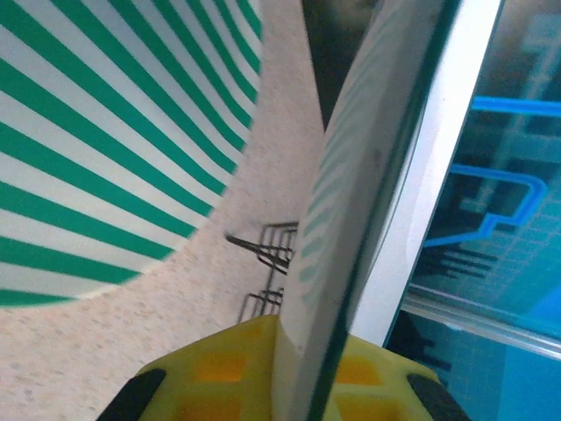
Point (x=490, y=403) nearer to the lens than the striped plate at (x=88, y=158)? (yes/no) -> no
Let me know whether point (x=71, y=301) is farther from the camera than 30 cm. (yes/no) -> no
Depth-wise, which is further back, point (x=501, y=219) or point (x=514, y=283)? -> point (x=514, y=283)
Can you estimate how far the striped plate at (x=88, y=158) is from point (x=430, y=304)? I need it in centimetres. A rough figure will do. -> 91
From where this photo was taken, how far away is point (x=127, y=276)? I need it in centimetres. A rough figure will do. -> 19
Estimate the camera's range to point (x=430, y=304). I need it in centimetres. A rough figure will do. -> 88
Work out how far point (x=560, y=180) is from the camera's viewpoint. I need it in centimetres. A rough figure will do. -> 41
